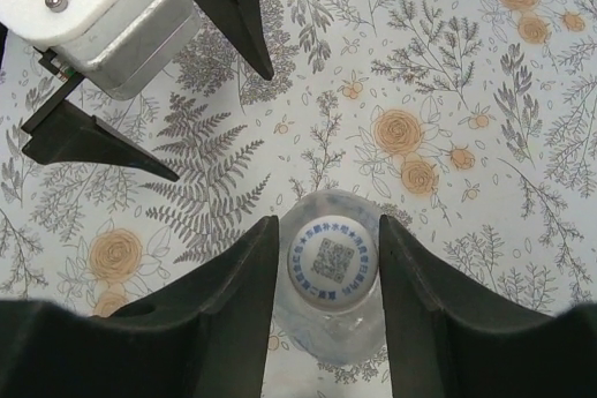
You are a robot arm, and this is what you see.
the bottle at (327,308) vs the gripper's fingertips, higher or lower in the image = lower
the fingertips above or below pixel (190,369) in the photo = above
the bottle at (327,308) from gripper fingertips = 3 centimeters
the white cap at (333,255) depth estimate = 15 centimeters
